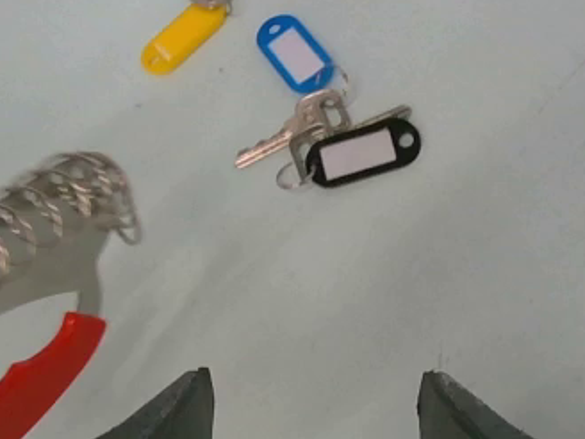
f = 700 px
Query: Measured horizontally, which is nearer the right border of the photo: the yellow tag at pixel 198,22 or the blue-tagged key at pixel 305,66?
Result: the blue-tagged key
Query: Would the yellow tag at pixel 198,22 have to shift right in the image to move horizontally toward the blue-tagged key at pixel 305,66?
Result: yes
